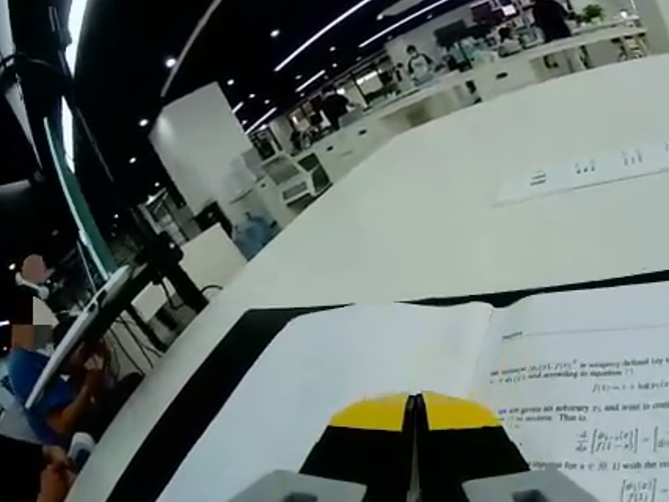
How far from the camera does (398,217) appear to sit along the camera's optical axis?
13.80 inches

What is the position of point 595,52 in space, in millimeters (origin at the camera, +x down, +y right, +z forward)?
(-2656, 3169, 2689)

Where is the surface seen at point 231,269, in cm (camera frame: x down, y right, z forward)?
(10.9, -64.8, 200.7)

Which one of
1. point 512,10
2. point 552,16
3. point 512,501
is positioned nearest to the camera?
point 512,501

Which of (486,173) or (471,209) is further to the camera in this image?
(486,173)

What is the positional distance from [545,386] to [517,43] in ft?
14.641

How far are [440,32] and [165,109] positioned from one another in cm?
444.7

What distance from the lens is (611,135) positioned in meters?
0.223

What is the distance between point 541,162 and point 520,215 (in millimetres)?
100

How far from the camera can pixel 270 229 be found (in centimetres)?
391.3

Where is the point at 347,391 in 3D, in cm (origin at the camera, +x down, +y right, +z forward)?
(7.4, 0.5, 16.4)

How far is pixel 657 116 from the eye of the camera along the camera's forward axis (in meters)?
0.195

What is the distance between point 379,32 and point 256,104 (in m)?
2.588

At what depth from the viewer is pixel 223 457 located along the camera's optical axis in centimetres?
17.5

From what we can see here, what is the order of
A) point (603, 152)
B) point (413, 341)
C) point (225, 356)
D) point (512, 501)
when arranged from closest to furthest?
point (512, 501) → point (413, 341) → point (603, 152) → point (225, 356)

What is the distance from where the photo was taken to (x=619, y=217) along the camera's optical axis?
14.2cm

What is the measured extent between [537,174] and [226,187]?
4.383 meters

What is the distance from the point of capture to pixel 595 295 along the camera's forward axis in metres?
0.108

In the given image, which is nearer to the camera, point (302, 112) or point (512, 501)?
point (512, 501)

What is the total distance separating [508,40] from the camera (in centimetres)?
311.2

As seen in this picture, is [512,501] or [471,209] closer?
[512,501]

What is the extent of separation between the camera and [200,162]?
13.448 feet

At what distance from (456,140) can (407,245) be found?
1.056ft
